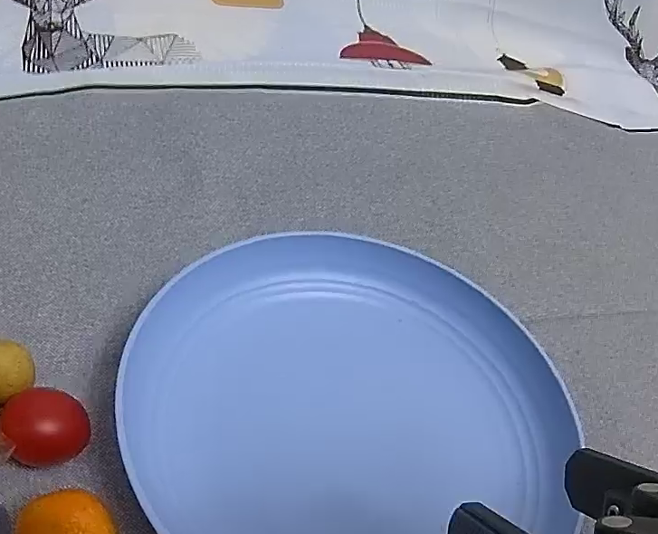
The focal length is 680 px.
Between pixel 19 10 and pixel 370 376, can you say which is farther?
pixel 19 10

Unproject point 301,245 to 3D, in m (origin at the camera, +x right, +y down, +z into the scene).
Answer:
(-0.013, -0.010, 0.322)

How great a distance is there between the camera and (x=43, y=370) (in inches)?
10.33

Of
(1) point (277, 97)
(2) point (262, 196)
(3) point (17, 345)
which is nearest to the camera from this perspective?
(3) point (17, 345)

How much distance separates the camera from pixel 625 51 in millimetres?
684

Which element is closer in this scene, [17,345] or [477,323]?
[17,345]

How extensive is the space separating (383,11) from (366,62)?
8.8 centimetres

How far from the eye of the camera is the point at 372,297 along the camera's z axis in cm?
32.6

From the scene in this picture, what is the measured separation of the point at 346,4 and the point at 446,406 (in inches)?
15.31

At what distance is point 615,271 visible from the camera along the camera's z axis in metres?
0.423

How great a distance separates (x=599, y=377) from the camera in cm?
35.0

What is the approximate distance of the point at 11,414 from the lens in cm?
22.3

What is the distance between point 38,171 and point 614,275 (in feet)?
1.177

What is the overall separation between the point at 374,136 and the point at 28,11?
27.5 cm

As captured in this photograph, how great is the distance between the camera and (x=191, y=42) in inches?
18.67

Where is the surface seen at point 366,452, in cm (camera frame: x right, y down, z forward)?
(1.6, 7.7, 27.4)

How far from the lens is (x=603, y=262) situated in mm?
424

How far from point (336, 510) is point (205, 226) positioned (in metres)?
0.164

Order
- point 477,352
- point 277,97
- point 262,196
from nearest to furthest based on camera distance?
point 477,352 < point 262,196 < point 277,97

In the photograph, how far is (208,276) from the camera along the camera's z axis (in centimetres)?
29.3

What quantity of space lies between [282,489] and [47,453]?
3.60 inches

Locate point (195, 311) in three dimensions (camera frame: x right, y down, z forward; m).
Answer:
(-0.057, 0.019, 0.286)

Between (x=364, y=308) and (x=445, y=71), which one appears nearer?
(x=364, y=308)
